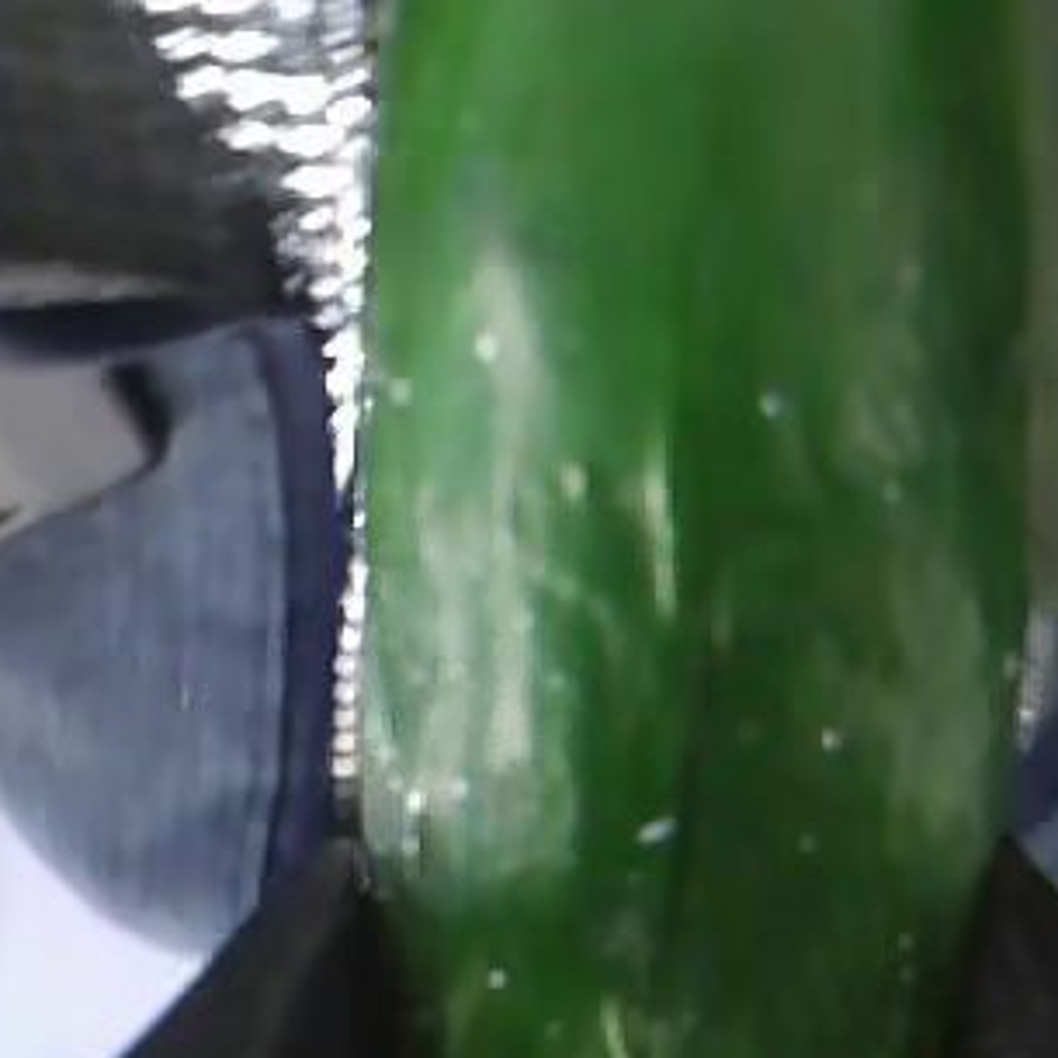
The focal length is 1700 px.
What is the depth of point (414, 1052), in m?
0.103
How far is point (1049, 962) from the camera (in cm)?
9.6
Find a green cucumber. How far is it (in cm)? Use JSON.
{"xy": [692, 518], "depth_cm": 9.0}
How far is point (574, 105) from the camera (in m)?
0.087
